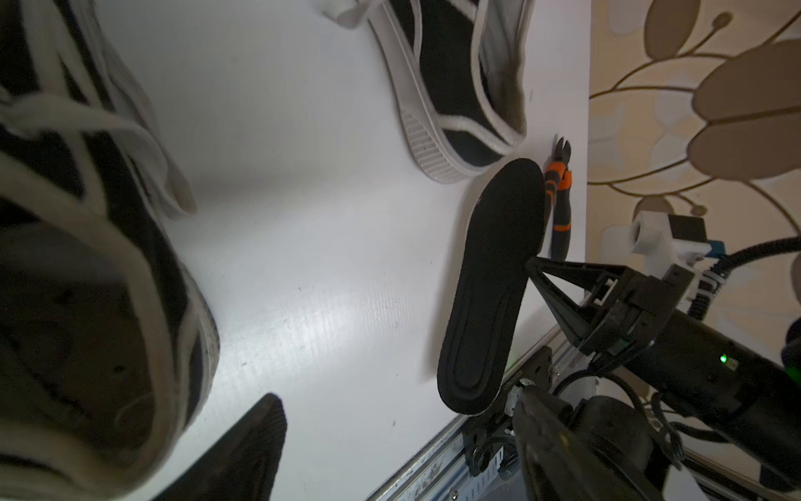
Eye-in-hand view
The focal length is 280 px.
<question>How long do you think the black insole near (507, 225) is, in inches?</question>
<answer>Approx. 9.7in</answer>
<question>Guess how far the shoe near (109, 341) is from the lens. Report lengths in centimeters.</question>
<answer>Approx. 12.3cm</answer>
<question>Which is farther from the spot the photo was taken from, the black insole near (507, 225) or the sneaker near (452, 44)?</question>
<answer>The black insole</answer>
